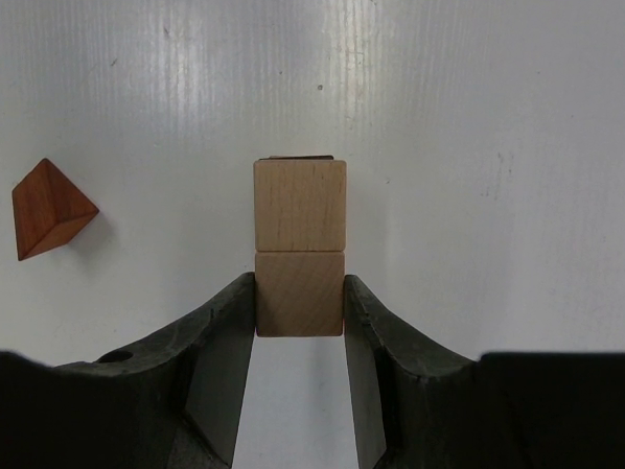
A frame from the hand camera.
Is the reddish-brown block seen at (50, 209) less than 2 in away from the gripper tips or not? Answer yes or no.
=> no
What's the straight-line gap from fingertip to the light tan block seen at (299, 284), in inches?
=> roughly 0.5 in
